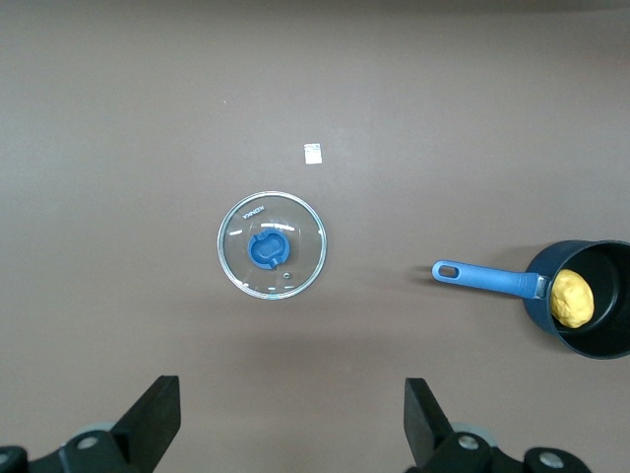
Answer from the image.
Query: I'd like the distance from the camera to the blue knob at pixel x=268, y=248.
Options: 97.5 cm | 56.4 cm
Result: 56.4 cm
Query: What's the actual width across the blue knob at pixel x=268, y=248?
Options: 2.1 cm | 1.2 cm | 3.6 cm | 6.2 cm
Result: 6.2 cm
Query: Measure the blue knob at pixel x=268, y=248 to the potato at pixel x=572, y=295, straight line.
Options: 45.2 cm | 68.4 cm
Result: 45.2 cm
